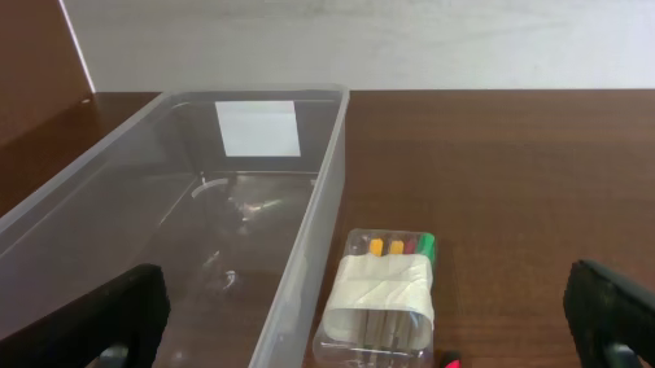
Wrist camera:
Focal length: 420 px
To center the container seen at column 375, row 331 on the tool axis, the gripper moves 0 inches to the right and 6 inches down.
The fingertips would draw even with the container seen at column 375, row 331 after a forward move of 5 inches.
